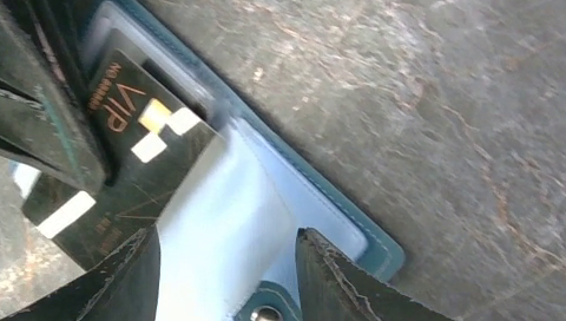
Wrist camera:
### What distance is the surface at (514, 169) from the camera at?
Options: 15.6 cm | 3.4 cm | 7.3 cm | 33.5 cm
15.6 cm

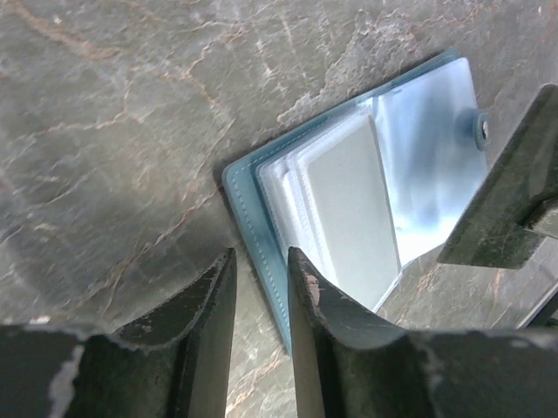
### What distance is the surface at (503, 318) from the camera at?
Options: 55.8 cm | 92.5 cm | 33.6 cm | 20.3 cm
33.6 cm

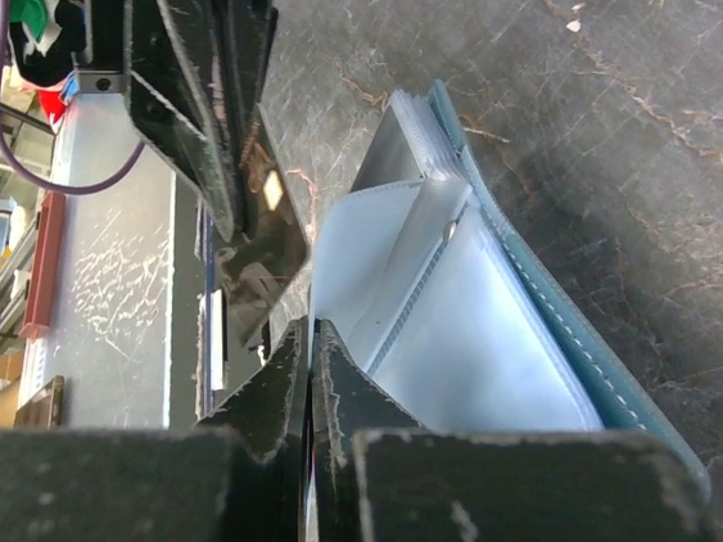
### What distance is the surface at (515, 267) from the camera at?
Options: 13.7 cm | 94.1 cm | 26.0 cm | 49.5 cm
13.7 cm

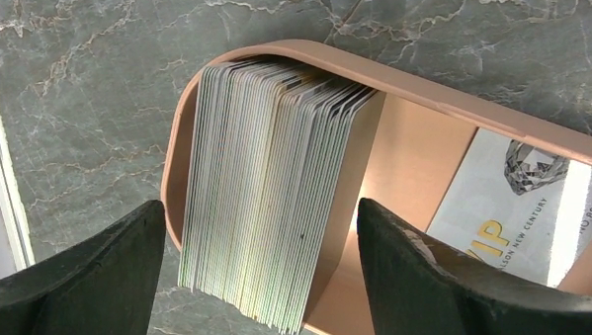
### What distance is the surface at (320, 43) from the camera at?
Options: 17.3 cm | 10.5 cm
17.3 cm

